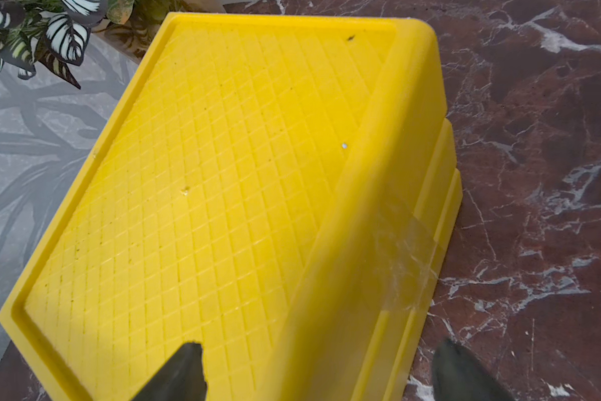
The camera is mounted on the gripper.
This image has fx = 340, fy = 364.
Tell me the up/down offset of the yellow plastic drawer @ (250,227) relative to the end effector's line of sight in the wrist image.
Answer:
up by 0.1 centimetres
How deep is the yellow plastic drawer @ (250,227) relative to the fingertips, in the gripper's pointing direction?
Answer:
approximately 5.5 centimetres
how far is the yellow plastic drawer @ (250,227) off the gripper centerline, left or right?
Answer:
left by 3.0 centimetres
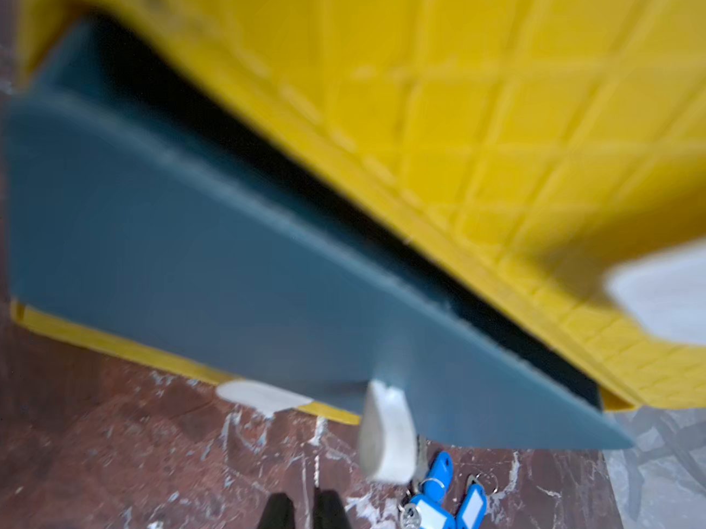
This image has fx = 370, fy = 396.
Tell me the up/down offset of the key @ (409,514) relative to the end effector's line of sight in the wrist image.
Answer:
down by 15.0 centimetres
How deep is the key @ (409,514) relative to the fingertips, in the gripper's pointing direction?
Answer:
approximately 10.3 centimetres
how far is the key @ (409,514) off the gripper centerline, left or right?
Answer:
right by 7.4 centimetres
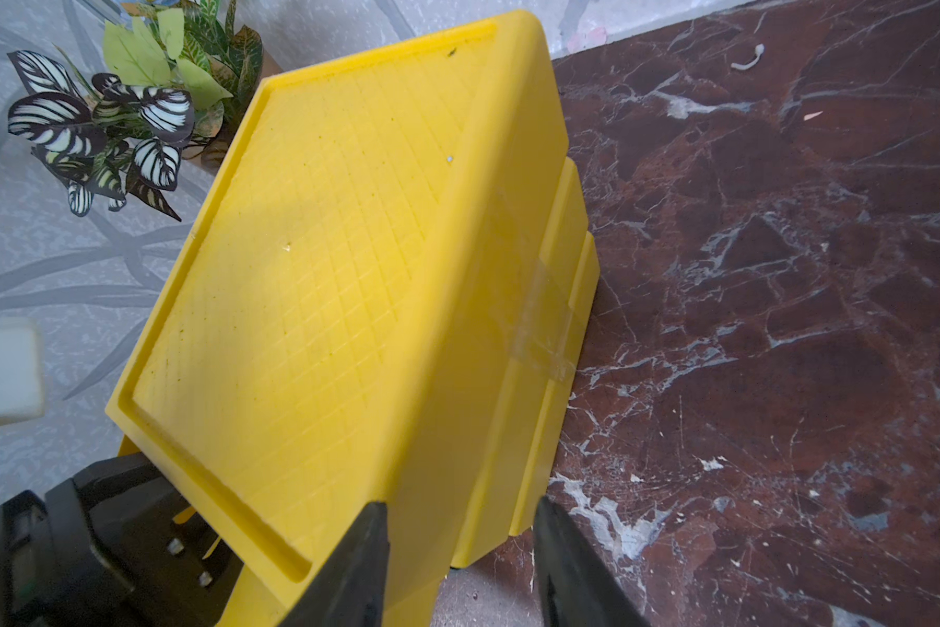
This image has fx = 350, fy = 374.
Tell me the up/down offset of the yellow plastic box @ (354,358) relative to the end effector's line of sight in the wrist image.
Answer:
up by 2.1 centimetres
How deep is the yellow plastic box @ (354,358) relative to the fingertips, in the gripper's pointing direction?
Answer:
approximately 4.1 centimetres
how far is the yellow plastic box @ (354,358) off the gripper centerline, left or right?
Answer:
left by 3.8 centimetres
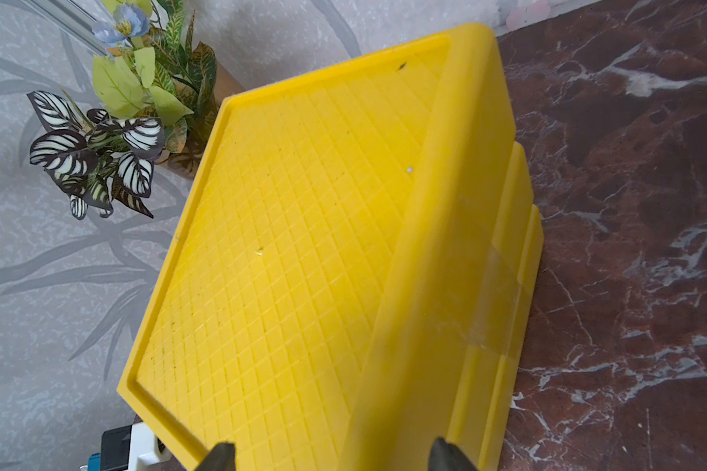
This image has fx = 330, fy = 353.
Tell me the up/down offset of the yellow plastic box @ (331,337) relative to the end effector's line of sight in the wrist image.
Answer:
up by 0.6 centimetres
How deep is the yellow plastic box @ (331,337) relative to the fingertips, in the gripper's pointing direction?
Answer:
approximately 4.4 centimetres
